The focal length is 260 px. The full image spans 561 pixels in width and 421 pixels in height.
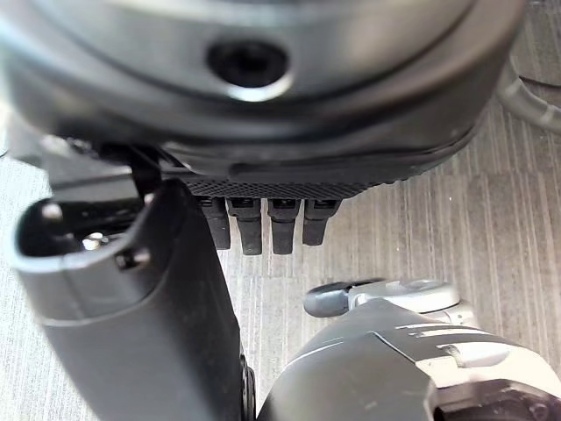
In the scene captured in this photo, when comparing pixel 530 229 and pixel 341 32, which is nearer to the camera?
pixel 341 32

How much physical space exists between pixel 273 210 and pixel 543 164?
659 mm

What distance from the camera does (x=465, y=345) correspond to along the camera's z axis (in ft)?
0.405

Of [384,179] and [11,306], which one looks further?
[11,306]

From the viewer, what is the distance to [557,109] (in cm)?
52.3

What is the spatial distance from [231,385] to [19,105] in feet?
0.235

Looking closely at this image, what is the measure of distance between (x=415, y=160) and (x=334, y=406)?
0.086 meters

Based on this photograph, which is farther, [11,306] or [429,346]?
[11,306]

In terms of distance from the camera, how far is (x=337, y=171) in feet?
0.239

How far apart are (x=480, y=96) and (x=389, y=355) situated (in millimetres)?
104

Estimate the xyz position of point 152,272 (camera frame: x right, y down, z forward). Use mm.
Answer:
(-23, 10, 49)

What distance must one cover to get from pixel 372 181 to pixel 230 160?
0.044 m

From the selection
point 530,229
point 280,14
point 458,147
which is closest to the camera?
point 280,14

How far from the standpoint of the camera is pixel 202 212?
7.1 centimetres

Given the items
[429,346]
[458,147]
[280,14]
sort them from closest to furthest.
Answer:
[280,14] → [458,147] → [429,346]

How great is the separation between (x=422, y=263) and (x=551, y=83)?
17.60 inches

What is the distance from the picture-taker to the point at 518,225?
52.8 cm

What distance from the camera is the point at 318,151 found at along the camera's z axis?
61 millimetres

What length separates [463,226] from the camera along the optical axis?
550 millimetres

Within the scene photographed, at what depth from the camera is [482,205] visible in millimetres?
545

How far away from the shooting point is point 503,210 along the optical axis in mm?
536

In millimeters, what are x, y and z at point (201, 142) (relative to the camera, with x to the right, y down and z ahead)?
(-16, -16, 55)

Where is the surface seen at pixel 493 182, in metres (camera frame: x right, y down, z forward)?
(0.436, -0.076, 0.543)
